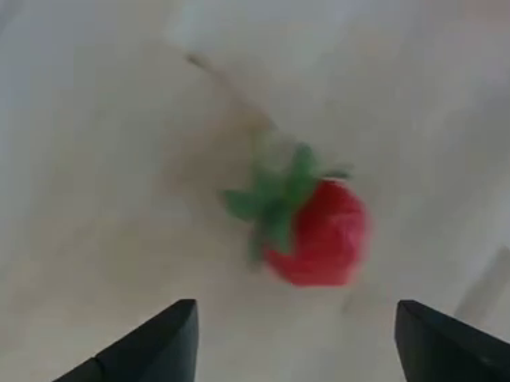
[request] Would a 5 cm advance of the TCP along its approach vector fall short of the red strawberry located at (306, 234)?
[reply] No
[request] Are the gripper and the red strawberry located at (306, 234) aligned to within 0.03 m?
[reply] Yes
